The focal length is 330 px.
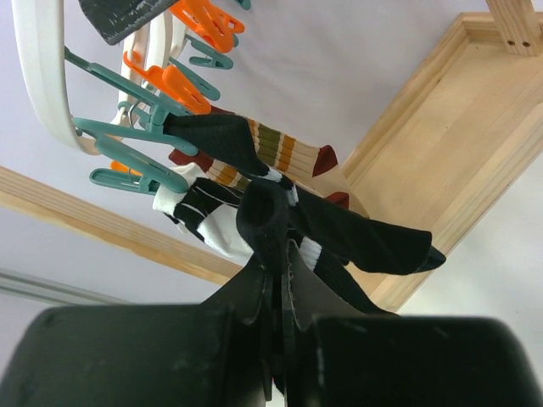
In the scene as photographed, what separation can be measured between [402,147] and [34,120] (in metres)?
0.598

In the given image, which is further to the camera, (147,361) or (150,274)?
(150,274)

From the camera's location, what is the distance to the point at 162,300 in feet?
2.568

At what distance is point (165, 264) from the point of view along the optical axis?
404 millimetres

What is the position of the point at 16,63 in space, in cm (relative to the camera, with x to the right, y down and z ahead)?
(-35.3, -19.2, 44.7)

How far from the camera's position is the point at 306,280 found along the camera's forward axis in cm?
9.5

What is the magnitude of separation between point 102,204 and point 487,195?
611 mm

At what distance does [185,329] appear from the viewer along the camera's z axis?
0.033 m

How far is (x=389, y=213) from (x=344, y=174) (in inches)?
5.14

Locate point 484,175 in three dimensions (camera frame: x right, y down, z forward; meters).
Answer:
(0.267, -0.037, 0.419)

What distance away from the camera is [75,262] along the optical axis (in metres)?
0.654

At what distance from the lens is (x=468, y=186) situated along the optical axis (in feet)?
1.408

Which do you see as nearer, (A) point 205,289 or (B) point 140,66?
(B) point 140,66

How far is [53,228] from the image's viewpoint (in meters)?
0.599

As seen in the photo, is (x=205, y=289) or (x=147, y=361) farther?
(x=205, y=289)

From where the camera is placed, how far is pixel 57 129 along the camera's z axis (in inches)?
6.47

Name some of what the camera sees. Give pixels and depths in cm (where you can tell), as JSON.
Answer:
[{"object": "white band", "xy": [310, 253]}, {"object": "black-and-white sock", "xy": [204, 212], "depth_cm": 20.3}, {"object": "teal peg", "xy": [137, 158], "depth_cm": 19.1}, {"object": "striped sock", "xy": [271, 153], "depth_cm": 42.7}]

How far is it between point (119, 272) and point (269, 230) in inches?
26.95
